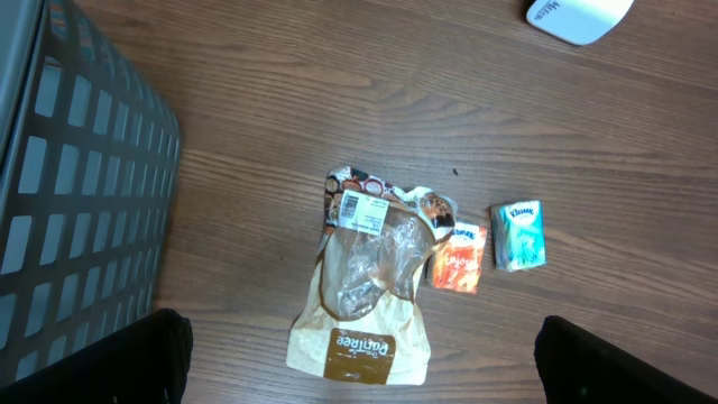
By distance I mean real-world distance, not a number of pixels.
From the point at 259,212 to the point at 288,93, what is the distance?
0.135 metres

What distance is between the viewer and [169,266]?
388 millimetres

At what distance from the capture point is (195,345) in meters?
0.389

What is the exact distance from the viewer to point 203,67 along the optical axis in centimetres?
39.3

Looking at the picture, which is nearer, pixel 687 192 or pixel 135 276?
pixel 135 276

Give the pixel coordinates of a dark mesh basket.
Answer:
[67,192]

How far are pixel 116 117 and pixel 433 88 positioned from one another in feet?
1.027

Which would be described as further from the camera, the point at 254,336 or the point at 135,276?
the point at 254,336

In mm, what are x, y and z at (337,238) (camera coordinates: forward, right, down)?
(385, -25, 37)

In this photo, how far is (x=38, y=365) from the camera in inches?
7.61

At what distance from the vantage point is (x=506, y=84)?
42.6 centimetres

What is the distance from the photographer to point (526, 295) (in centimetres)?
42.6

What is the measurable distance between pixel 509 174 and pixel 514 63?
132 mm

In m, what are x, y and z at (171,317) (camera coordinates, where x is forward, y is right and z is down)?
(0.091, -0.048, 0.029)

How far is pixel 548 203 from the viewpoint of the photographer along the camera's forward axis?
42.9 cm

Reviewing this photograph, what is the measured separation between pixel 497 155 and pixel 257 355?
1.153 ft

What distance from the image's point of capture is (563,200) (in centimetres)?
43.1

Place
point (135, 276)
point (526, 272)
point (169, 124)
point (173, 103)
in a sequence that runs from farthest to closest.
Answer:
point (526, 272) → point (173, 103) → point (169, 124) → point (135, 276)
